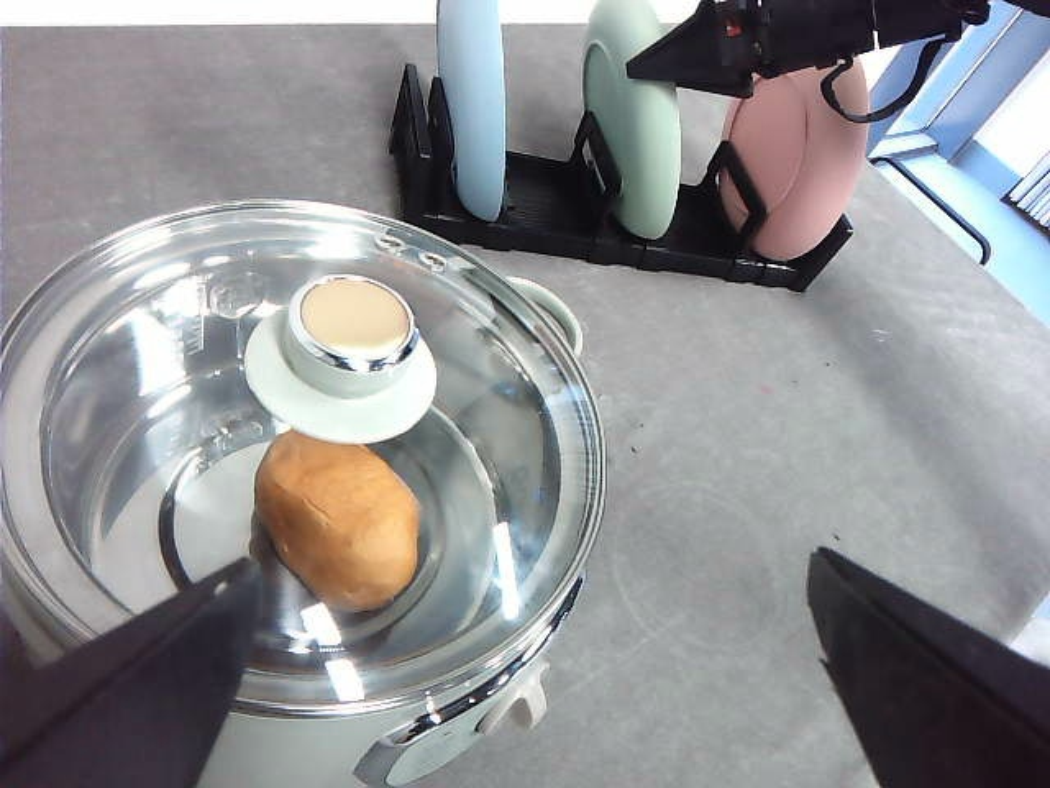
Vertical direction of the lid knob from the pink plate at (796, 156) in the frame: down
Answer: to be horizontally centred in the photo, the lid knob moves right.
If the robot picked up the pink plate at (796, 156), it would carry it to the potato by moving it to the left in the frame.
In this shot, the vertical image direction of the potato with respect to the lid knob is down.
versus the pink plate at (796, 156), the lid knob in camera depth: closer
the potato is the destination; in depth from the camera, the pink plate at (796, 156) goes closer
